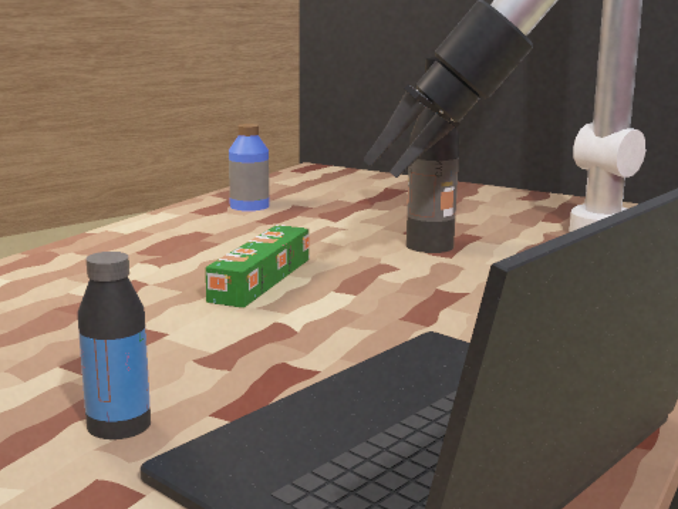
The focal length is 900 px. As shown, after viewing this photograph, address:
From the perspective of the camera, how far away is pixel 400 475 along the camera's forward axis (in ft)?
1.940

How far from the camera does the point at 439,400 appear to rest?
27.41 inches

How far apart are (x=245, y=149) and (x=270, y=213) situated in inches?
3.85

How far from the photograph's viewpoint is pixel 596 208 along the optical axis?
116.6 centimetres

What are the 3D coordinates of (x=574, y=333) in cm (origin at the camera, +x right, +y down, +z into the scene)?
(12.0, 4.0, 46.0)

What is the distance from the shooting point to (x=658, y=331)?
575 mm

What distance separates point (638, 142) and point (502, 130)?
0.328 meters

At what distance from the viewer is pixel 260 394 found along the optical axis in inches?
28.72

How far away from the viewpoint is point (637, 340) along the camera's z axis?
1.797ft

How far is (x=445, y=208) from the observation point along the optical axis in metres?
1.099

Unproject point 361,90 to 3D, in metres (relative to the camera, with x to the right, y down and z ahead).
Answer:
(0.039, -0.281, 1.550)

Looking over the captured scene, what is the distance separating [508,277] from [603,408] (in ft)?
0.723

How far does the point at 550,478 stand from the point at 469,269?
1.748 feet

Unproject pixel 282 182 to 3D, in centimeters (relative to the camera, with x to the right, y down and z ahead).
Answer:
(-9.4, -11.8, 148.2)

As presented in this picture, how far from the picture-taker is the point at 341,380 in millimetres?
730

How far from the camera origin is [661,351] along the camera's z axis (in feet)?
1.969

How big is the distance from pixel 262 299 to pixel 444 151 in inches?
11.68

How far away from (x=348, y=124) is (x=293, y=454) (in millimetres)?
1031
